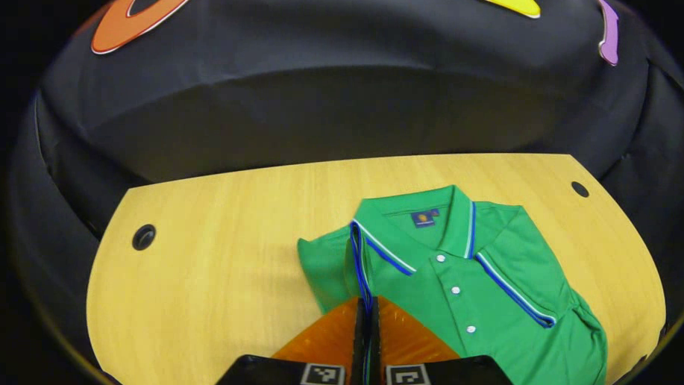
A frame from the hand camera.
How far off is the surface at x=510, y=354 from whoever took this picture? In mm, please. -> Its depth is about 129mm.
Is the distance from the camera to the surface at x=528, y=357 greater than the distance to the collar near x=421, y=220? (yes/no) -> no
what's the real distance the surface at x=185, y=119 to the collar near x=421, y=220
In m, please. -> 0.380m or so.
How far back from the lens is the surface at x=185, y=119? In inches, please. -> 11.6in, roughly.
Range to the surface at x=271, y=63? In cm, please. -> It's 26.1cm away.
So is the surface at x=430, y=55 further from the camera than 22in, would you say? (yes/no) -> no
